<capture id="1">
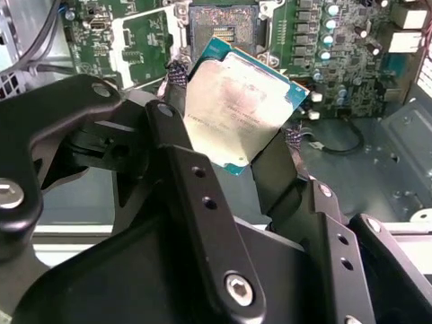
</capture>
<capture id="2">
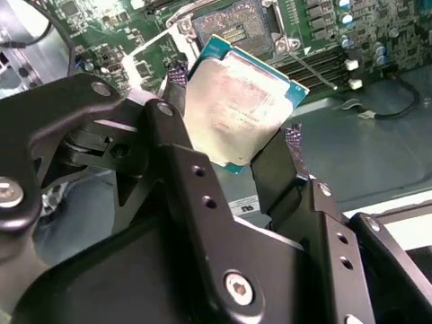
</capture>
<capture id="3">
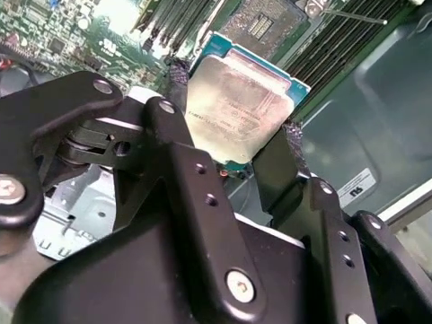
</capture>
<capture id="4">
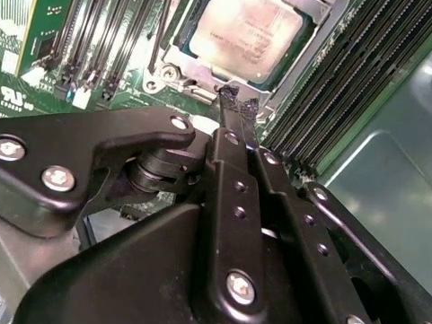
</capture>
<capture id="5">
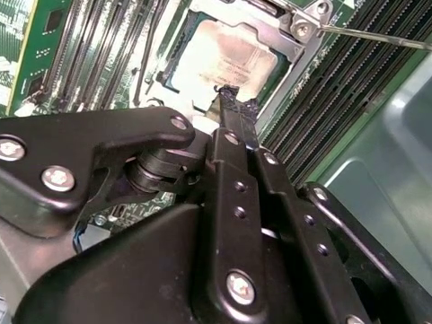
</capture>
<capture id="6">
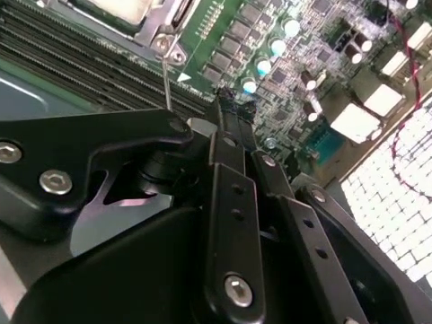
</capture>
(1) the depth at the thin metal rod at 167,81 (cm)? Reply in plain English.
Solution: Around 21.3cm.
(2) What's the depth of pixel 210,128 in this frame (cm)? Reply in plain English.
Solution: It's 13.3cm away.
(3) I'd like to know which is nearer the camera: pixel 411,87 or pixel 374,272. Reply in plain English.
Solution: Pixel 374,272, it seems.
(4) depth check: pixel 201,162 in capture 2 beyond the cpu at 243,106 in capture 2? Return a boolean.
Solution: false
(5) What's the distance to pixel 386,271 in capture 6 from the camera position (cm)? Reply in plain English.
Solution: Roughly 9.6cm.
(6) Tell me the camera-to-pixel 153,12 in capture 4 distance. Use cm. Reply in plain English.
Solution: About 16.0cm from the camera.
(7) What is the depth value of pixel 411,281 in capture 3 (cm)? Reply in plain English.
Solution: Depth: 9.5cm.
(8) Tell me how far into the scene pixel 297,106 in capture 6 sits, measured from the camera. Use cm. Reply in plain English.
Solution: Close to 22.6cm.
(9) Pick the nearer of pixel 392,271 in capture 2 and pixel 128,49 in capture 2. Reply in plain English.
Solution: Pixel 392,271 in capture 2 is closest.
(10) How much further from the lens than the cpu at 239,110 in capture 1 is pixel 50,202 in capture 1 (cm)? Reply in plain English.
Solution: Pixel 50,202 in capture 1 is farther by 12.6cm.
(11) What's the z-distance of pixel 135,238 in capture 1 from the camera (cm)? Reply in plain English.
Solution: Depth: 7.1cm.
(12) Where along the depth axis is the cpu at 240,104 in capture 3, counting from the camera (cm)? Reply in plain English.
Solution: The camera is 14.0cm from the cpu at 240,104 in capture 3.
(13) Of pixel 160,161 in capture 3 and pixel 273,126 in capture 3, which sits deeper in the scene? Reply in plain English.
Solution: That would be pixel 273,126 in capture 3.
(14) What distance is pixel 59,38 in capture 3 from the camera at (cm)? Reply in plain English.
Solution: About 29.0cm.
